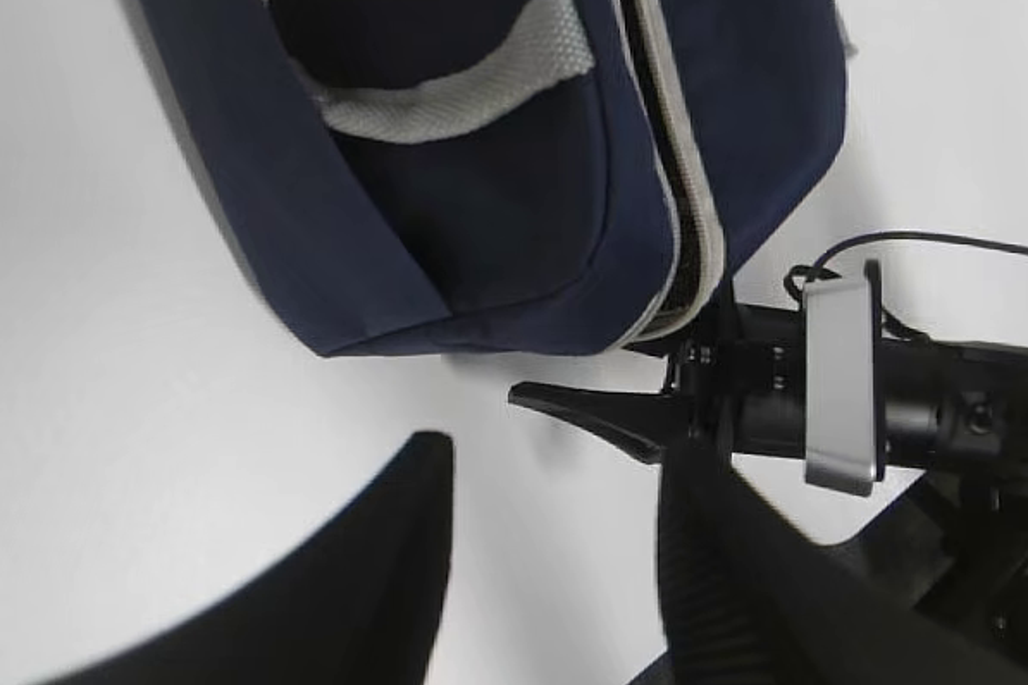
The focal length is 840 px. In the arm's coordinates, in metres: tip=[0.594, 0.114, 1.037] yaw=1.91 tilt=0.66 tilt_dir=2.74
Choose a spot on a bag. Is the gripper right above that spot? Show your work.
Bag: pixel (484, 148)
Going straight down, the gripper lands at: (258, 433)
Offset right in the image: about 0.018 m
Offset up in the image: about 0.078 m
Image right, in the arm's axes = (cos(yaw), sin(yaw)) = (cos(1.91), sin(1.91)) = (-0.333, 0.943)
Image up, in the arm's axes = (-sin(yaw), cos(yaw)) = (-0.943, -0.333)
Move = offset right * image right + offset up * image up = 0.018 * (-0.333, 0.943) + 0.078 * (-0.943, -0.333) = (-0.080, -0.009) m
New position = tip + move = (0.594, 0.114) + (-0.080, -0.009) = (0.514, 0.105) m
Length of the move = sqrt((-0.080)^2 + (-0.009)^2) = 0.081 m
Lined up (within 0.02 m)? 0.081 >= 0.02, so no
